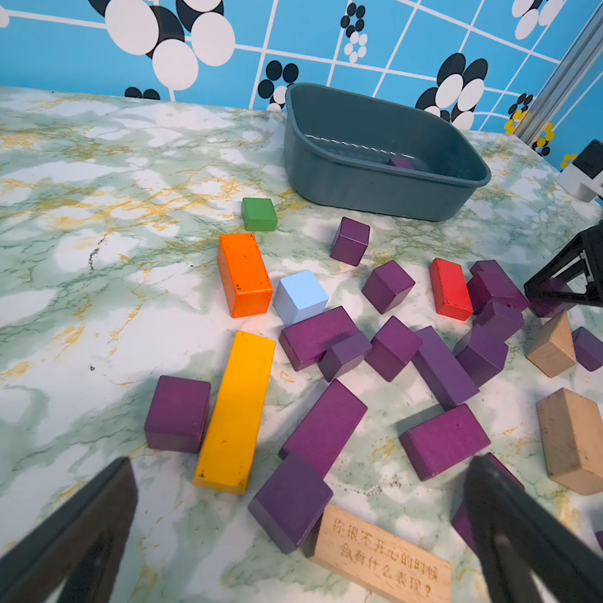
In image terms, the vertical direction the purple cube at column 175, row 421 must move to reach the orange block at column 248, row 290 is up.
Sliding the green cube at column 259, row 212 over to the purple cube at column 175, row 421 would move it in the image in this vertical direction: down.
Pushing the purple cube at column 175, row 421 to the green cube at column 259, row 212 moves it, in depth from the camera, farther
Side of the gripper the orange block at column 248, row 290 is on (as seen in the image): left
